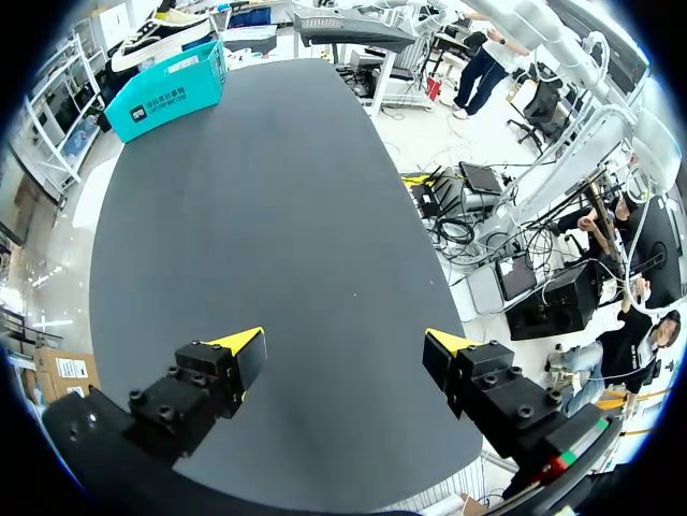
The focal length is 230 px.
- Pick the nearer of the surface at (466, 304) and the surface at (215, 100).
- The surface at (215, 100) is nearer the lens.
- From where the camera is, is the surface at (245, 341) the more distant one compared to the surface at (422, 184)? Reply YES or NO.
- NO.
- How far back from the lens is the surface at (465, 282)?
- Looks like 1081 millimeters.
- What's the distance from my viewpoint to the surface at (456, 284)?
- Somewhere near 1075 millimeters.
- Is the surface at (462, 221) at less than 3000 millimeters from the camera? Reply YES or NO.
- YES.
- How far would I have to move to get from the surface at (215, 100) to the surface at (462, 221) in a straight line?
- It's about 1249 millimeters.
